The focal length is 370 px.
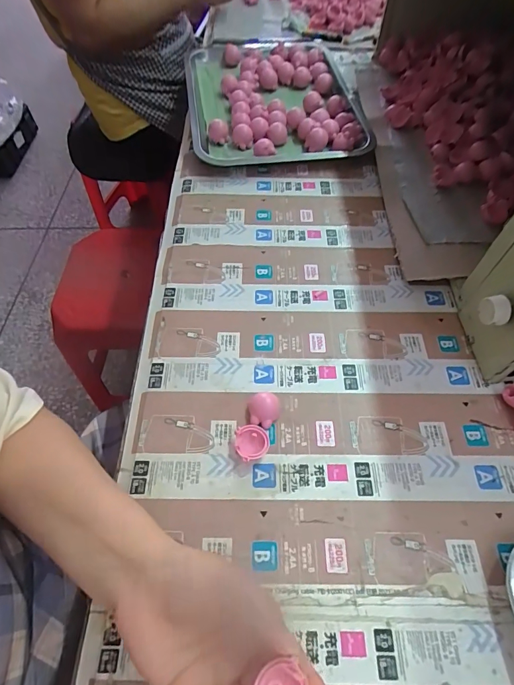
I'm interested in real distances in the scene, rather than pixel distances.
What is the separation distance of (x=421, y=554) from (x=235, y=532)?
14.6cm

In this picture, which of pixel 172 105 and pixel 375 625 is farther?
pixel 172 105

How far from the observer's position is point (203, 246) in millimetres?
453

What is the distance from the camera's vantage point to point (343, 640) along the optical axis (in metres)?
0.264

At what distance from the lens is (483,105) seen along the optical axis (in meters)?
0.508

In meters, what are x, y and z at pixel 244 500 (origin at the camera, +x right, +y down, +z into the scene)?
(-0.011, 0.132, 0.311)

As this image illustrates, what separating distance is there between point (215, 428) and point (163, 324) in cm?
13.0

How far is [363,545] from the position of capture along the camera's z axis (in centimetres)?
29.4

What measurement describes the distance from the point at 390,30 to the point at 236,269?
0.517 m

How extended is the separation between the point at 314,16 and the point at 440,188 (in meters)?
0.494

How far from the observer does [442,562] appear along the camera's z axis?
288 millimetres

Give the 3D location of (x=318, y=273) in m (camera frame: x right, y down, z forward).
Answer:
(0.071, -0.079, 0.432)

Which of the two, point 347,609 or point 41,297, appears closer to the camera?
point 347,609

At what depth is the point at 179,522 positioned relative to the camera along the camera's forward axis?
0.303 meters

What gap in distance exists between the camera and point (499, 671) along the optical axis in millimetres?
254

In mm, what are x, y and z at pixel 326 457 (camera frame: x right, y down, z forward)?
(62, 101, 329)

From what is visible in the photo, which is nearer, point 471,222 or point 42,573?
point 42,573

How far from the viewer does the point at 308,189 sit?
0.508 meters

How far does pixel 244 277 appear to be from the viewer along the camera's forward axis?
429 mm

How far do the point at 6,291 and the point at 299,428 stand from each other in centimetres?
142.5

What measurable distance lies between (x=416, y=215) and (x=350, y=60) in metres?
0.440

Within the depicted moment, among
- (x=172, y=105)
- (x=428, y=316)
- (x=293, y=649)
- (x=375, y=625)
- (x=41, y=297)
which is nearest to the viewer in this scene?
(x=293, y=649)

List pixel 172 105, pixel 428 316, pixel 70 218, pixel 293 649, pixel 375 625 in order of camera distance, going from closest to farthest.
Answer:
pixel 293 649, pixel 375 625, pixel 428 316, pixel 172 105, pixel 70 218
